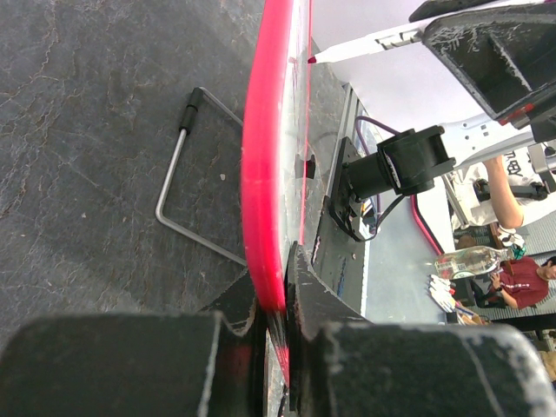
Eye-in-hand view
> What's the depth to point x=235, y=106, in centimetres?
37.7 centimetres
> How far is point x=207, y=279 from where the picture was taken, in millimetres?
271 millimetres
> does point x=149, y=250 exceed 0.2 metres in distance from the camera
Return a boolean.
true
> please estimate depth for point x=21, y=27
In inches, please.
8.4 inches
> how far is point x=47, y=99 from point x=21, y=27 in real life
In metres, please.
0.048 metres
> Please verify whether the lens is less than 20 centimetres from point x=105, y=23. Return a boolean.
false
